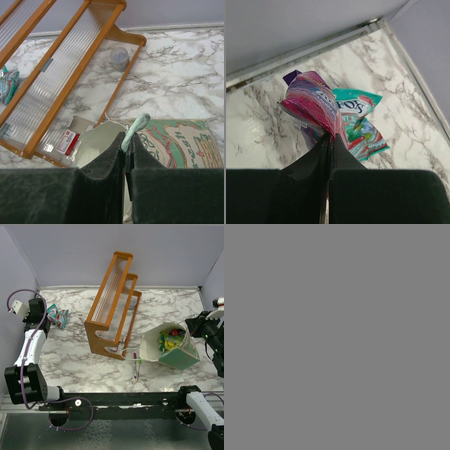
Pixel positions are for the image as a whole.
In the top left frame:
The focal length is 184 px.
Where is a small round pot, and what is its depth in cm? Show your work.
Location: (119, 55)
Opposite edges: (118, 47), (121, 71)
Apparent size = √((121 - 118)² + (71 - 47)²) = 24 px
True size ≈ 8.0 cm
Distance = focal length · true size / apparent size = 184 · 8.0 / 24 = 61.3 cm
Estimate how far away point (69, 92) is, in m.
0.439
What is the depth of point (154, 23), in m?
0.692
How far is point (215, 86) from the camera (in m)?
0.536
